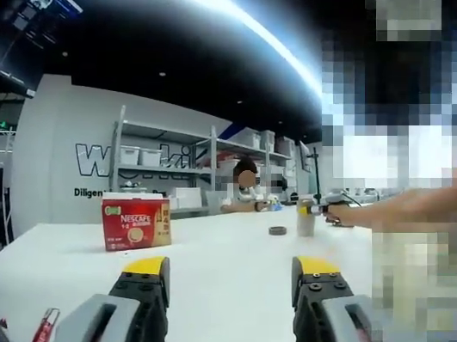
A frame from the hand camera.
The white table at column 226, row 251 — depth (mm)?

That's 544 millimetres.

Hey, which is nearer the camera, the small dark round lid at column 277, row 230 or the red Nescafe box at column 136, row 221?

The red Nescafe box is the nearer one.

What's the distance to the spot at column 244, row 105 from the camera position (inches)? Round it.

About 132 inches from the camera.

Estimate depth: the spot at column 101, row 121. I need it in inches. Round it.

Roughly 85 inches from the viewpoint.

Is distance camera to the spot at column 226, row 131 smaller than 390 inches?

Yes

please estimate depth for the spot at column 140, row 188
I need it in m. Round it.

2.03 metres or so.

